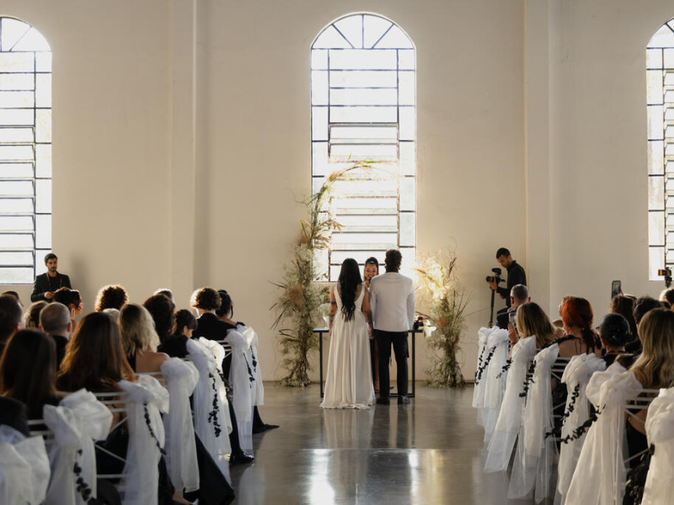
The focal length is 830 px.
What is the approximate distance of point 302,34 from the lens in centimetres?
1100

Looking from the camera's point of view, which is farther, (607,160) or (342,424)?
(607,160)

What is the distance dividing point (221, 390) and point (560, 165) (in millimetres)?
6788

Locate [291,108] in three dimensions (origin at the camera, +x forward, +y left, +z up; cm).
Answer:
(1094, 61, 190)

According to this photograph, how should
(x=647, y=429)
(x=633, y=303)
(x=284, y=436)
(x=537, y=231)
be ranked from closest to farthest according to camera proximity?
(x=647, y=429) < (x=633, y=303) < (x=284, y=436) < (x=537, y=231)

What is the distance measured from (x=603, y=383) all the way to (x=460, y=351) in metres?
7.02

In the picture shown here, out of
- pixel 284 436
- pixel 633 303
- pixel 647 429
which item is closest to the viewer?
pixel 647 429

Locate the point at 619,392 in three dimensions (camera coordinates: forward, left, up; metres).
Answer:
(3.62, -1.24, -0.62)

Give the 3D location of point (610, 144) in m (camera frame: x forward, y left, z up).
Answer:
(10.73, -3.56, 1.41)

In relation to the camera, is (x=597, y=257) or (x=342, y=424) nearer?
(x=342, y=424)

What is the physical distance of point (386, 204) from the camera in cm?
1101

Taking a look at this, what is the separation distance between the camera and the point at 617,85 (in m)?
10.8

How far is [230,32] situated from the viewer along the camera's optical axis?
11.0 metres

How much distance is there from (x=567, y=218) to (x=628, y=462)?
7144mm

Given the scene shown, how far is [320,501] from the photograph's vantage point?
16.4 ft

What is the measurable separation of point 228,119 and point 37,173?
2.65 meters

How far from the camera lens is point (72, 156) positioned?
10871 millimetres

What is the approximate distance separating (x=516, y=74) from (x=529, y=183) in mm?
1504

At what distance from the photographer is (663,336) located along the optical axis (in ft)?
11.8

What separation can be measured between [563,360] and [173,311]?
2348 mm

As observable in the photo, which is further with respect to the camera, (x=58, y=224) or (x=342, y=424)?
(x=58, y=224)

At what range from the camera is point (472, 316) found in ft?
35.3

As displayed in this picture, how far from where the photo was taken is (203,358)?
195 inches
